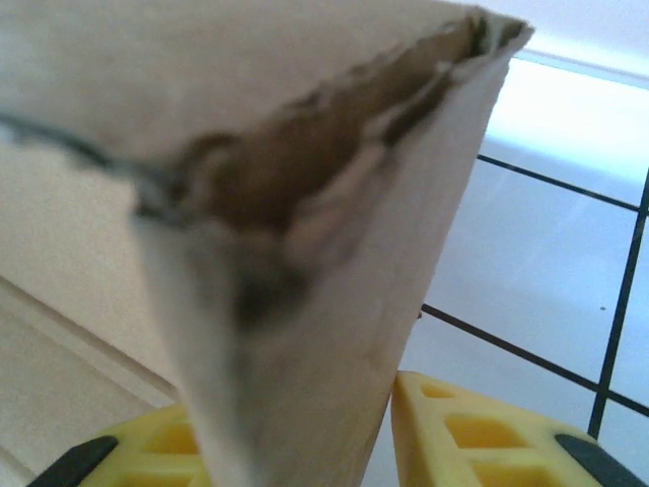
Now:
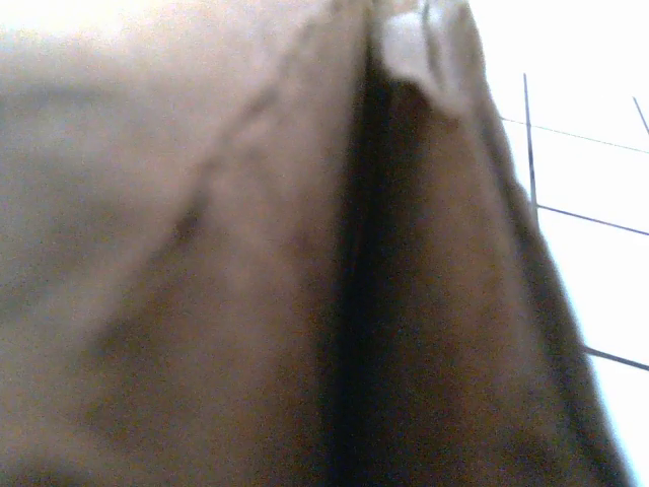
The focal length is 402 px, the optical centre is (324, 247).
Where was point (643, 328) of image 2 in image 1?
out of view
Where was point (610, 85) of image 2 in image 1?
out of view
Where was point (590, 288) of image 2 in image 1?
out of view
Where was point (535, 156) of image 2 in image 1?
[637, 283]
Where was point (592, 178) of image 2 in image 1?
out of view
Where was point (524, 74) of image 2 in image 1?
out of view
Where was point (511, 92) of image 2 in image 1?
[632, 140]
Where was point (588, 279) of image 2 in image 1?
out of view
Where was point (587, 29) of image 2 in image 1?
out of view
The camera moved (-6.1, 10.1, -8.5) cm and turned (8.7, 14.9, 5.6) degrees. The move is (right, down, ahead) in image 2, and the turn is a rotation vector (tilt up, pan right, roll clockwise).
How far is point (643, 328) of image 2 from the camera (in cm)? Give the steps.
Match in image 1: out of view, so can't triangulate
Depth by eye ≈ 20.3 cm
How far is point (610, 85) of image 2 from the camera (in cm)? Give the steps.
Match in image 1: out of view, so can't triangulate
Depth by eye ≈ 38.2 cm
